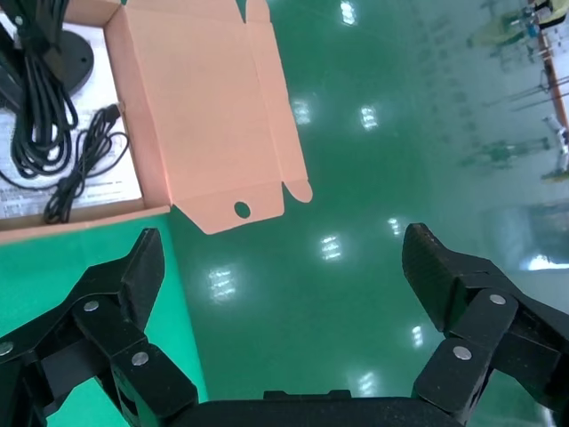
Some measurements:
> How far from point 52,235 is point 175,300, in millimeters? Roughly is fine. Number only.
157
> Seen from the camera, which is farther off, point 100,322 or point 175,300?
point 175,300
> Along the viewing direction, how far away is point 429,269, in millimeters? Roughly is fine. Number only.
132
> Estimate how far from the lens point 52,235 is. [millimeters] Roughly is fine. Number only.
367
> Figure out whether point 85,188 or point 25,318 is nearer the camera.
point 25,318
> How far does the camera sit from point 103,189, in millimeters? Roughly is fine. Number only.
417
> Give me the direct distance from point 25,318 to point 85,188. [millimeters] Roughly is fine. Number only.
142
